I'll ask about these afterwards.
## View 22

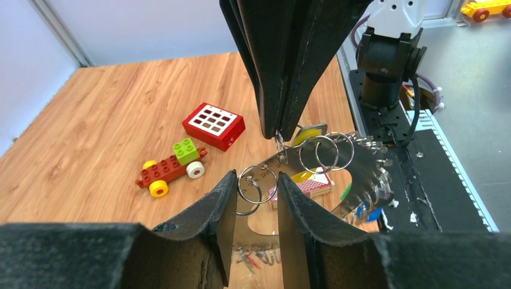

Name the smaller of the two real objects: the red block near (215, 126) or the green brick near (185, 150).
the green brick
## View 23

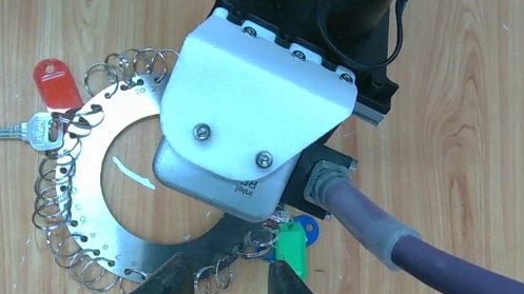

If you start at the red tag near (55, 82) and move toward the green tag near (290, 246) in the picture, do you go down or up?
down
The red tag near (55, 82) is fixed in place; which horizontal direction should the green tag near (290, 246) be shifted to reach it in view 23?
left
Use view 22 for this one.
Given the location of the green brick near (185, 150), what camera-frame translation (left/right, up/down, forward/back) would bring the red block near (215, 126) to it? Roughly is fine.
4 centimetres left, 4 centimetres down, 5 centimetres back
